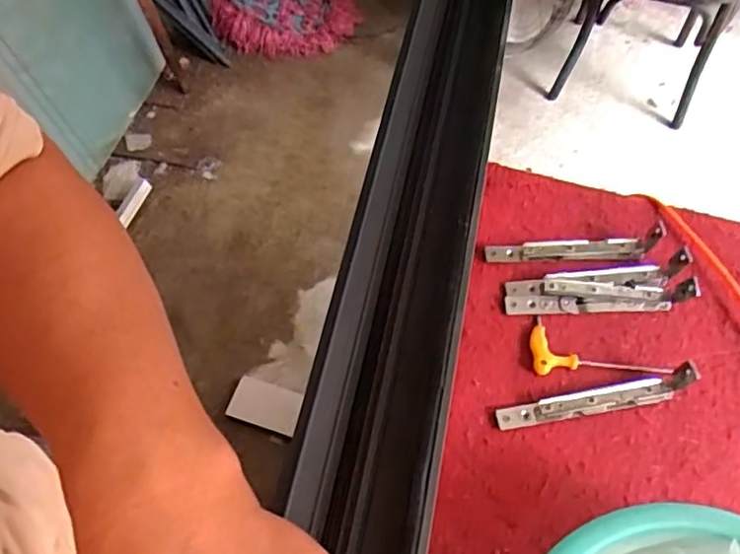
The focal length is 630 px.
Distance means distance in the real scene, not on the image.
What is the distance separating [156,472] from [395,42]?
2.082 m

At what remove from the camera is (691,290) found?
67.0 centimetres

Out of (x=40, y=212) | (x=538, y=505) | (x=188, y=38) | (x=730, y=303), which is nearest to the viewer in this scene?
(x=40, y=212)

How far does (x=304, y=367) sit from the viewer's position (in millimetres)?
1524

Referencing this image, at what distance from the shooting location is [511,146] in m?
1.984

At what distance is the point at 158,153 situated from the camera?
74.93 inches

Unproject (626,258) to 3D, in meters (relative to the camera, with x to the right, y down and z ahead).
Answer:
(0.297, -0.021, 0.731)

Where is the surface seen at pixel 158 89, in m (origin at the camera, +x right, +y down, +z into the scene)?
(-0.681, -0.605, 2.029)

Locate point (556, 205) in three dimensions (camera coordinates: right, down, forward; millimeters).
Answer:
(228, -87, 770)

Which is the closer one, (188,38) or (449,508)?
(449,508)

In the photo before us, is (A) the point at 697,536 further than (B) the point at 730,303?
No

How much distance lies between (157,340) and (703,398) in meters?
0.584

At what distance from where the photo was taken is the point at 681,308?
2.304 feet

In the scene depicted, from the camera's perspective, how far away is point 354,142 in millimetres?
1860

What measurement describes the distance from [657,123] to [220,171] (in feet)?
4.449

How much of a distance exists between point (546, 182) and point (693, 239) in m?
0.182

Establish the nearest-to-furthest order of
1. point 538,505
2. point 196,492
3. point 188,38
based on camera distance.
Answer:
1. point 196,492
2. point 538,505
3. point 188,38

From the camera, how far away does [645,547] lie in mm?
512

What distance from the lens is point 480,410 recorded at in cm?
64.0

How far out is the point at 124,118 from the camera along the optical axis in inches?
80.34

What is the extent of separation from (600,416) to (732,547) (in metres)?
0.167

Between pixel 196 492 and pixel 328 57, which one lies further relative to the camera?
pixel 328 57

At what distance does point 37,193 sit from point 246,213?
150.7cm
